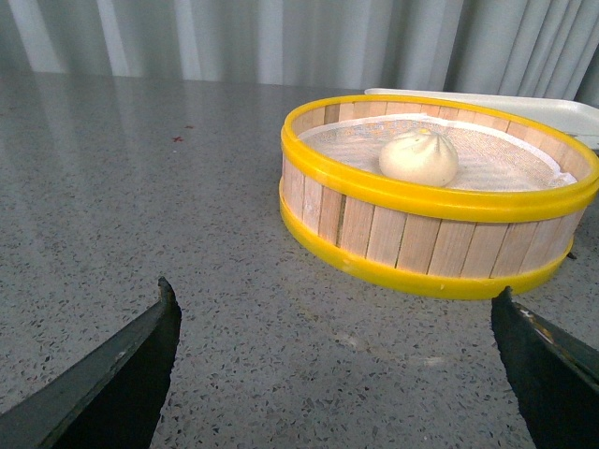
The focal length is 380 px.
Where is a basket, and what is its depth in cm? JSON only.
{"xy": [425, 240], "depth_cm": 20.1}
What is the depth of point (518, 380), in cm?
8.9
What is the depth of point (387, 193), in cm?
19.4
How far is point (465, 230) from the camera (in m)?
0.194
